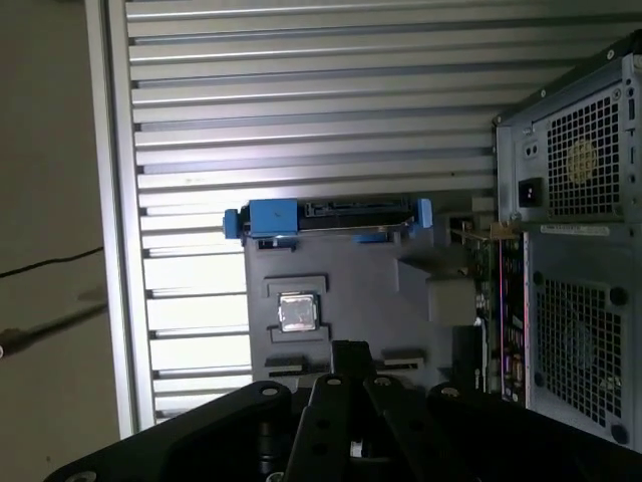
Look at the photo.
Which one is closer up, point <82, 42> or the grey holder at <341, 291>?
A) point <82, 42>
B) the grey holder at <341, 291>
Answer: B) the grey holder at <341, 291>
What's the as-the-crow-flies distance from the grey holder at <341, 291> to the ram at <500, 300>?
A) 25.6 cm
B) 43.4 cm
C) 15.0 cm
Answer: C) 15.0 cm
Is point <267, 399> or point <559, 52> the nearer one?
A) point <559, 52>
B) point <267, 399>
Answer: B) point <267, 399>
Depth check: which is nearer the camera, point <58, 68> or point <123, 67>?
A) point <123, 67>
B) point <58, 68>
Answer: A) point <123, 67>
